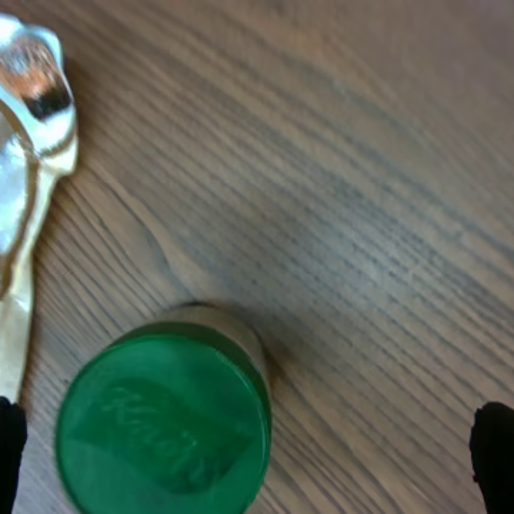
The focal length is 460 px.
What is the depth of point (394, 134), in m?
0.226
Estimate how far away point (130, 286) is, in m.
0.225
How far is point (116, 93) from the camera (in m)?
0.227
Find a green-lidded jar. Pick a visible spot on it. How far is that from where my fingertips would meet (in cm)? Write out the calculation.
Where the fingertips would meet: pixel (256, 425), depth ≈ 9.5 cm
Green-lidded jar: pixel (164, 416), depth ≈ 13.6 cm
Forward = object depth − fingertip depth = 13.6 − 9.5 = 4.1 cm
Right of the fingertips ≈ -2.7 cm
Down from the fingertips ≈ 1.3 cm
Straight-line distance = √(forward² + right² + down²) = √(4.1² + (-2.7)² + 1.3²) = 5.1 cm
